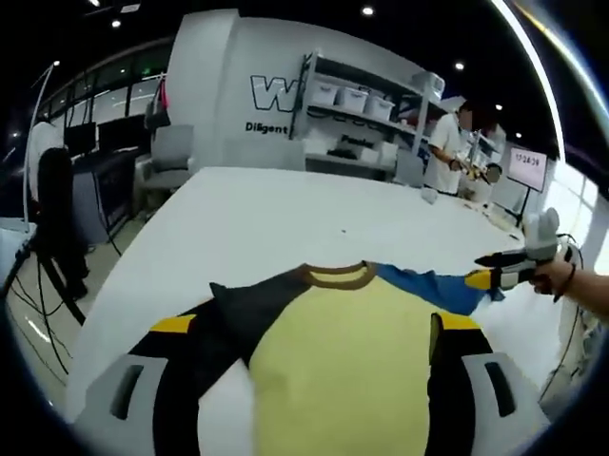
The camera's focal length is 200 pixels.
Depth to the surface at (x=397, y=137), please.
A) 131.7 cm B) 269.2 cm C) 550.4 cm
B
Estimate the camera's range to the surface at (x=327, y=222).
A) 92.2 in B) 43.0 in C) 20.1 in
C
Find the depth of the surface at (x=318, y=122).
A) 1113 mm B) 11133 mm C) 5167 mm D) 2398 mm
D
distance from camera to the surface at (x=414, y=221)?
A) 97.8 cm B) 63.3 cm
B
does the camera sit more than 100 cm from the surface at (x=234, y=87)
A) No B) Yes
B
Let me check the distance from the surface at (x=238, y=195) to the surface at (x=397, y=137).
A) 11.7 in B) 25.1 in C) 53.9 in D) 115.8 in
D
